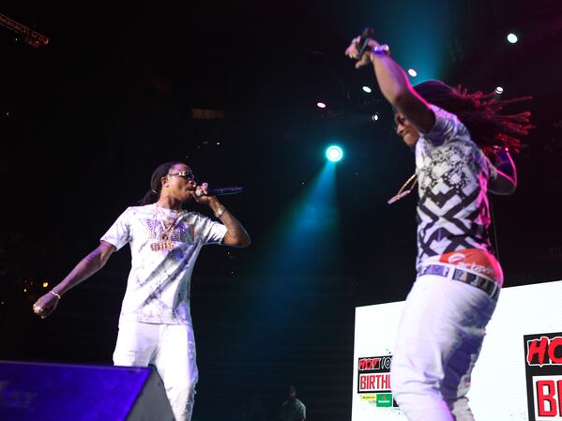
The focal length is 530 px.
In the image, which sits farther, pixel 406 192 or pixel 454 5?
pixel 454 5

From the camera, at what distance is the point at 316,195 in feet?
36.7

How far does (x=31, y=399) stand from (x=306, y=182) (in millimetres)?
9367

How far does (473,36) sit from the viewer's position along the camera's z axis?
23.2ft

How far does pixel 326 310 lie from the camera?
1285cm

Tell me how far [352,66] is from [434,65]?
1154 mm

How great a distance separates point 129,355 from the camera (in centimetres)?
292

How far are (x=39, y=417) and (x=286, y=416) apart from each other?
844cm

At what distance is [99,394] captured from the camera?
2.08 metres

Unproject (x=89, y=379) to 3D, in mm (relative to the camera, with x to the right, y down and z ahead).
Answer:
(-771, 680, 2152)

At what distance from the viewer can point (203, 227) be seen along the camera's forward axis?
342 centimetres

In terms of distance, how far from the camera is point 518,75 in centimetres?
720

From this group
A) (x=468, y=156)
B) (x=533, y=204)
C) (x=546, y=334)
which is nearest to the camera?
(x=468, y=156)

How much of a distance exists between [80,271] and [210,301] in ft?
34.9

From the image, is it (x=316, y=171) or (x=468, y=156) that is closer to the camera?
(x=468, y=156)

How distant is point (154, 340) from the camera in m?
2.97

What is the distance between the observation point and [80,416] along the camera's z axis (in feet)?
6.58

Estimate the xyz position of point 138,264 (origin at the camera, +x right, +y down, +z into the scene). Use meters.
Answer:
(-0.84, 0.32, 3.17)

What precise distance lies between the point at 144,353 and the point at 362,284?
8475 mm

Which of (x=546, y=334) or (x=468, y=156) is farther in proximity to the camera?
(x=546, y=334)

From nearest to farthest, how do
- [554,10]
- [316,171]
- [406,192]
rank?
[406,192], [554,10], [316,171]

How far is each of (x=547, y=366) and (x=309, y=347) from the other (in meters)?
8.80

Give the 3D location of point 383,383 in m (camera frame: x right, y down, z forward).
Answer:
(1.08, 1.83, 5.67)
